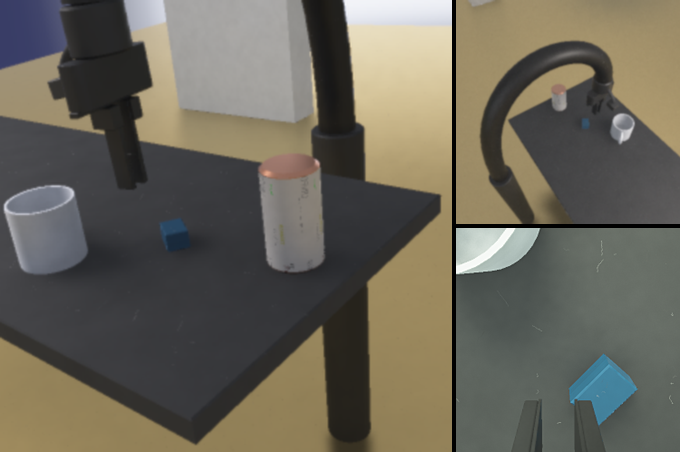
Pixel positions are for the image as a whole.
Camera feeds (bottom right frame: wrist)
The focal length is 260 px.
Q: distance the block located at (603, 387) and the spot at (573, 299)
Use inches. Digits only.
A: 2.7
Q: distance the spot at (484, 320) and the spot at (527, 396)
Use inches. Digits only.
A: 2.8
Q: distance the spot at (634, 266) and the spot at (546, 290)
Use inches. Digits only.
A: 2.7
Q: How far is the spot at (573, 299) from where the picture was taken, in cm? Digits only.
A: 19.5
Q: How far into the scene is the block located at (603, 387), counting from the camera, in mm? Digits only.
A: 190
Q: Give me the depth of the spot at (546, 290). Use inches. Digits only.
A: 7.6
